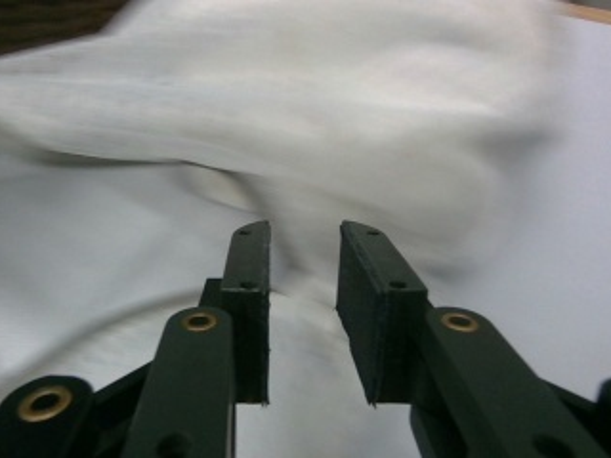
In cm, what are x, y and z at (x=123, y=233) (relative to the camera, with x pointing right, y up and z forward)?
(-8.6, -0.2, 18.9)

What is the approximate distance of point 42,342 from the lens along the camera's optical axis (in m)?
0.154

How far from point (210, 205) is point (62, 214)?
2.87 inches

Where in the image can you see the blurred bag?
(249, 123)

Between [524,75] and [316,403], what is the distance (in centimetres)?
26.0

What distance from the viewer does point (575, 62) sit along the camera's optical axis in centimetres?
30.5

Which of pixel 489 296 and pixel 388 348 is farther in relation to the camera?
pixel 489 296

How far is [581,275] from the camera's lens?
184 millimetres

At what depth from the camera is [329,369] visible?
15.1 cm

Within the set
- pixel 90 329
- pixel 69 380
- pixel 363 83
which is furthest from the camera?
pixel 363 83

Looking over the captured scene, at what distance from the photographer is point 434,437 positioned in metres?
0.066

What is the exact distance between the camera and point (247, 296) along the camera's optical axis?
7.5cm

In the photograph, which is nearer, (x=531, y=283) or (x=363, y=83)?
(x=531, y=283)

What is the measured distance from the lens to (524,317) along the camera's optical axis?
169 mm

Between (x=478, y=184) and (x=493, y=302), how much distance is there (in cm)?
7.0

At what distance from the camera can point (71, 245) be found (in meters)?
0.183

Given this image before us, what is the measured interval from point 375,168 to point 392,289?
0.491 ft

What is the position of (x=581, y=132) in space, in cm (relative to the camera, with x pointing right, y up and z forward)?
(15.7, 5.5, 25.0)
